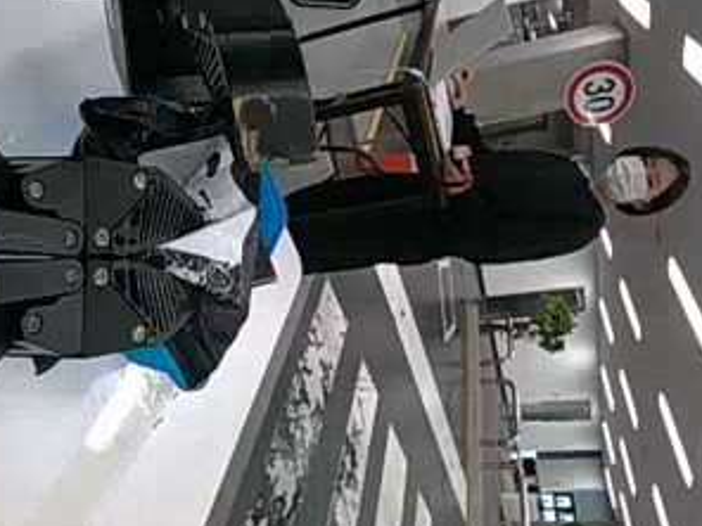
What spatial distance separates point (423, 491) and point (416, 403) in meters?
0.761

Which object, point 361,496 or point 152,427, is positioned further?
point 361,496

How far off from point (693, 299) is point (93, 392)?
576.6 centimetres

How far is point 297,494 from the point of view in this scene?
7.984ft

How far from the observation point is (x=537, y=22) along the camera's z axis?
6443 mm

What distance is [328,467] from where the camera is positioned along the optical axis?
9.195 feet

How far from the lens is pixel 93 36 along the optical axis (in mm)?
531

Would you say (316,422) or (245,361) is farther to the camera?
(316,422)

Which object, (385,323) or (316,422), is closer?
(316,422)

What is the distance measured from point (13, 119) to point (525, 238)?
1.221 meters

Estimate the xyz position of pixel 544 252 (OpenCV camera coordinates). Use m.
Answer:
(0.543, -0.030, 1.430)

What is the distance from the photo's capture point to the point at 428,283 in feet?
20.708

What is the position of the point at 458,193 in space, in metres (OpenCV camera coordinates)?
(0.291, -0.189, 1.377)

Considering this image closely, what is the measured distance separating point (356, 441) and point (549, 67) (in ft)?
12.916

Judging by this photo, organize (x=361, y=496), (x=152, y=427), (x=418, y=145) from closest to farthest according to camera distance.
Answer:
(x=152, y=427) → (x=418, y=145) → (x=361, y=496)

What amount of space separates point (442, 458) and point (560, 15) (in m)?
5.594

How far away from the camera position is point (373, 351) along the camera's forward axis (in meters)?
3.845

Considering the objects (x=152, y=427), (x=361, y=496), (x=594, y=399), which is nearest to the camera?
(x=152, y=427)

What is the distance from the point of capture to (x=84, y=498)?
17.83 inches

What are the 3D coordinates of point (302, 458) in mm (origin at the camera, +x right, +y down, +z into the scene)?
(-236, 956, 2534)

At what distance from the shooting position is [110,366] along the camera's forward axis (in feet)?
1.634

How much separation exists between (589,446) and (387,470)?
627.0 cm

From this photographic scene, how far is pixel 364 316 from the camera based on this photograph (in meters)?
3.750
